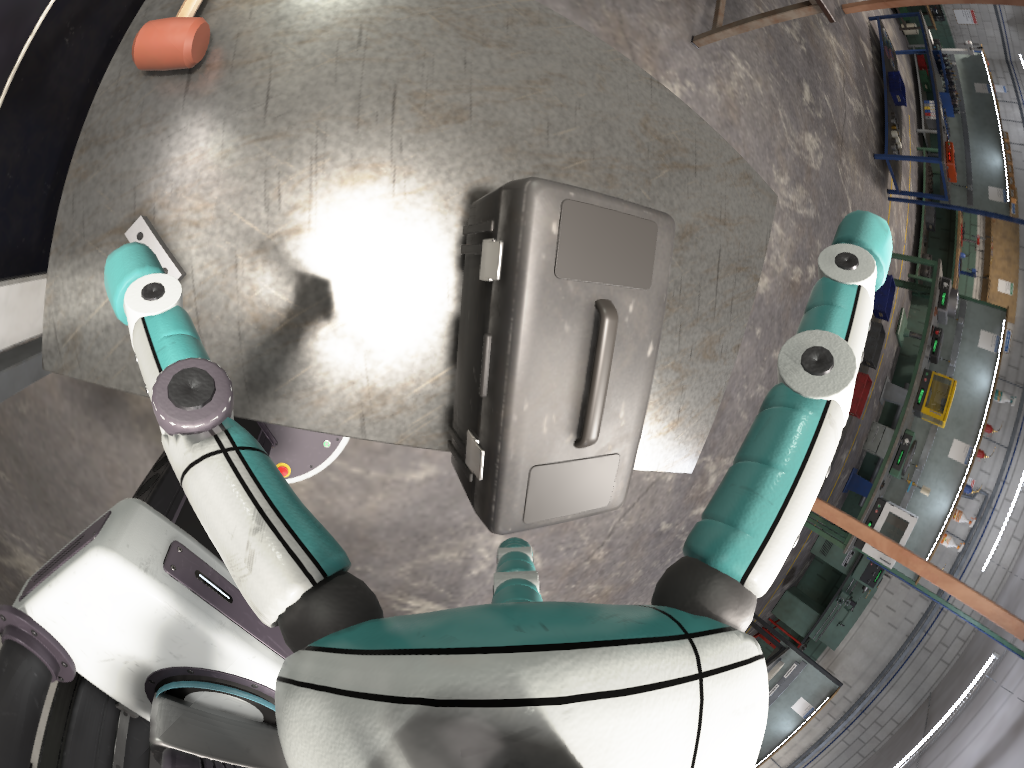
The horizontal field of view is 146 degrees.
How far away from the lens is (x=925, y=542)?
2.058m

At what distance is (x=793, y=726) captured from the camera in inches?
93.84

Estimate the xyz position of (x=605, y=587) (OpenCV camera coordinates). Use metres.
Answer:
(0.571, 1.242, 2.193)

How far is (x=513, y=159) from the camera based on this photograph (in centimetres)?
49.5

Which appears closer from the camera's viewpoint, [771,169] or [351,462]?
[351,462]

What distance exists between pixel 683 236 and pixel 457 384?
487mm

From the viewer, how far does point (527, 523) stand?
45.5 centimetres

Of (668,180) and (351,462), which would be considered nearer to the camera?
(668,180)

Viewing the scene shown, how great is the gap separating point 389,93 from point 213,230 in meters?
0.276

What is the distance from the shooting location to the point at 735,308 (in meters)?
0.777

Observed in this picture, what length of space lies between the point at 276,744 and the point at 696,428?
903 millimetres

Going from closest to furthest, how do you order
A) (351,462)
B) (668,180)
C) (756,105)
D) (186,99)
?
(186,99) → (668,180) → (351,462) → (756,105)

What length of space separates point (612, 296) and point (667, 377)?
39.1cm

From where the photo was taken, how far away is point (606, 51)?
1.598 feet

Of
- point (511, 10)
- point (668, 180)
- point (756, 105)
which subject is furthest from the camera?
point (756, 105)

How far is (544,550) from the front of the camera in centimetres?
185.0

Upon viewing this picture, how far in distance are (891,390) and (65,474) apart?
7902mm

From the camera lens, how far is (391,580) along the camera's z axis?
153.7 centimetres

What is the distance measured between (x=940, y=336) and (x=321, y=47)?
4380 millimetres

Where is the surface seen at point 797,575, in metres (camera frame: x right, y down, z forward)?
(4.416, 2.962, 4.620)

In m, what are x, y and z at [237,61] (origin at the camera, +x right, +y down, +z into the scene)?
(-0.341, -0.401, 0.299)

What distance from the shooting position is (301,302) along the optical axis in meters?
0.442

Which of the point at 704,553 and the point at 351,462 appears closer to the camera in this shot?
the point at 704,553
